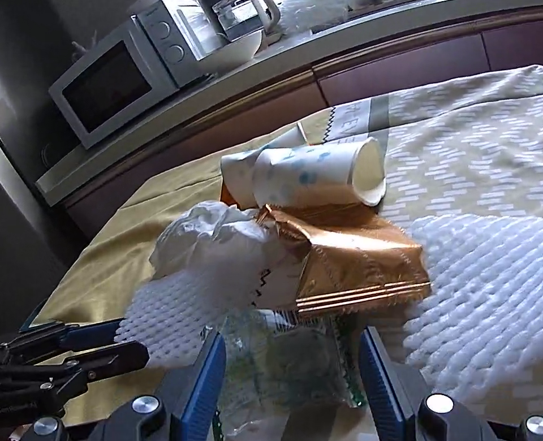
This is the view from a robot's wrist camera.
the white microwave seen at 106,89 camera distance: 85.1 cm
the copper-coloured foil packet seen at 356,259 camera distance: 14.6 cm
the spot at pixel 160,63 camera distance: 80.2 cm
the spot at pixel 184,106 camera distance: 66.5 cm
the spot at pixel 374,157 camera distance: 22.5 cm
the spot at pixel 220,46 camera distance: 101.4 cm
